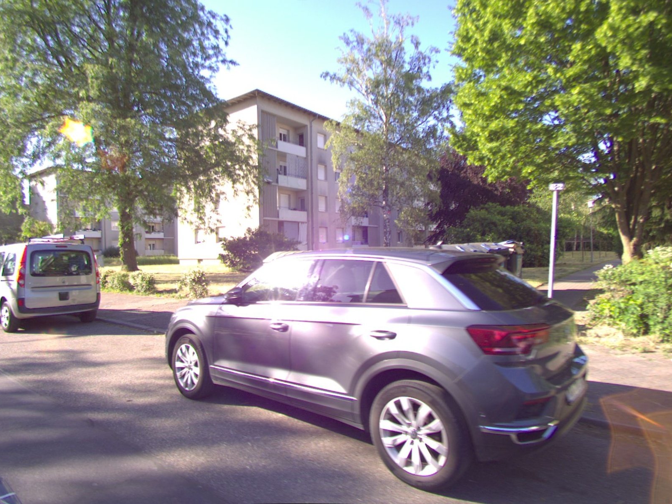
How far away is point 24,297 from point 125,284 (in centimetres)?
752

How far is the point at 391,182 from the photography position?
2690cm

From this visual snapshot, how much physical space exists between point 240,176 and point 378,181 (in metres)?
9.89

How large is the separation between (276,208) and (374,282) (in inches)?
1215

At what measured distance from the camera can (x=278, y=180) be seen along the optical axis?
33444 mm

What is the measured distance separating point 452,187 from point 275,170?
18.4 meters

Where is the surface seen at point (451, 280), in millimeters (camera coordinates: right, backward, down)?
(735, -2745, 175)

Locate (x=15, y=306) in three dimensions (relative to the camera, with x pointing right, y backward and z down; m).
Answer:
(-6.31, -7.81, 1.04)

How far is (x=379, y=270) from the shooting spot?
3.12 meters

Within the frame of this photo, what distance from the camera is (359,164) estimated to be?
87.2 ft

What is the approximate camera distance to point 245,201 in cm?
3217

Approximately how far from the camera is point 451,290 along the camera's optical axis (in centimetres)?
271

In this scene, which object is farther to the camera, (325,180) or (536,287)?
(325,180)

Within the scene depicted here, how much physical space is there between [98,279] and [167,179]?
11200 mm

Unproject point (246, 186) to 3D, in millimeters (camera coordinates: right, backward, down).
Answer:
(-5700, -26238, -4031)

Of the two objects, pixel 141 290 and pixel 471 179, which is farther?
pixel 471 179

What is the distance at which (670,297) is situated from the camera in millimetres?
6769

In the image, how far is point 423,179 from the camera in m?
26.6

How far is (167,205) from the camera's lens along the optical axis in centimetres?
1666

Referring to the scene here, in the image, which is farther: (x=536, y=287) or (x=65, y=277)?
(x=65, y=277)

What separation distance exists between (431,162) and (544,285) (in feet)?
80.5

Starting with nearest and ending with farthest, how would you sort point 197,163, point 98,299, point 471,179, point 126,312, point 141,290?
1. point 98,299
2. point 126,312
3. point 141,290
4. point 197,163
5. point 471,179

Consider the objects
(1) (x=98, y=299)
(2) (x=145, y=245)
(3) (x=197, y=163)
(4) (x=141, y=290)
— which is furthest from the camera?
(2) (x=145, y=245)
